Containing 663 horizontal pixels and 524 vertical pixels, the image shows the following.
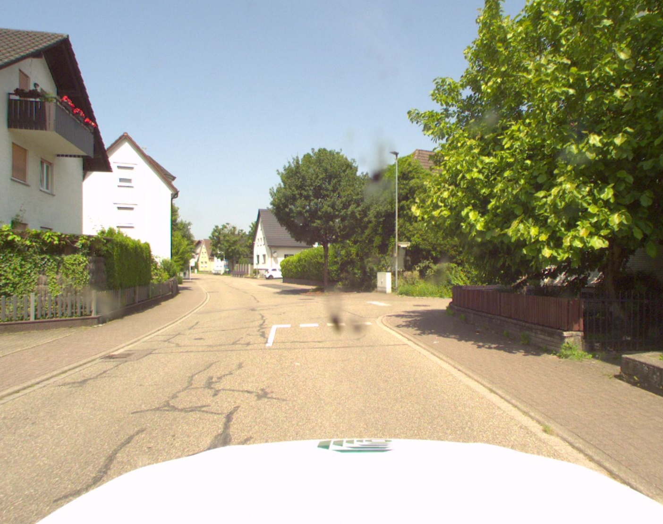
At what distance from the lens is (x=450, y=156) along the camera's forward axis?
9.88m

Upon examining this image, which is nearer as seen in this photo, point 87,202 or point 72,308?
point 72,308

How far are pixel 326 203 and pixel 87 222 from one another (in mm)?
15203

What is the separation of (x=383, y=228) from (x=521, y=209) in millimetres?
23272

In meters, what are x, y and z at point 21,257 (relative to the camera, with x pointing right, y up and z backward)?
(-7.92, 0.10, -12.07)

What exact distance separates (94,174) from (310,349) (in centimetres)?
2521

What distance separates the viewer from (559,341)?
7.23 metres

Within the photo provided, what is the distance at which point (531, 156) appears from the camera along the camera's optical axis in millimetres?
7866

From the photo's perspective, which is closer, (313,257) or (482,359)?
(482,359)

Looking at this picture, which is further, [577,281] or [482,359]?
[577,281]

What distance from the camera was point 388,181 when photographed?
30.4 m

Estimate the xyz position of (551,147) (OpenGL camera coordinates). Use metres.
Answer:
(3.77, 1.94, -7.70)

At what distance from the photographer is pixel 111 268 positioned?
14352mm

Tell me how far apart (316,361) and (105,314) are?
8522 millimetres

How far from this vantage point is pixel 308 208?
78.4ft

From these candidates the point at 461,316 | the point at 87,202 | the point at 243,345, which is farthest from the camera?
the point at 87,202

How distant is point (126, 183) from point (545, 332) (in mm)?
27612

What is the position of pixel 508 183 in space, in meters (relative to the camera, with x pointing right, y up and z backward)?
(3.30, 1.43, -8.37)

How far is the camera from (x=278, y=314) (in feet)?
51.0

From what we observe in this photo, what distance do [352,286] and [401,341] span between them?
870 inches

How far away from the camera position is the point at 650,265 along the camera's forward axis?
12626 millimetres

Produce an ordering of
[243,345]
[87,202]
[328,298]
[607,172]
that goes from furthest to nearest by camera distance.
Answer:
[87,202] > [328,298] > [243,345] > [607,172]

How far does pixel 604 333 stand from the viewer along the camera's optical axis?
8.87 metres
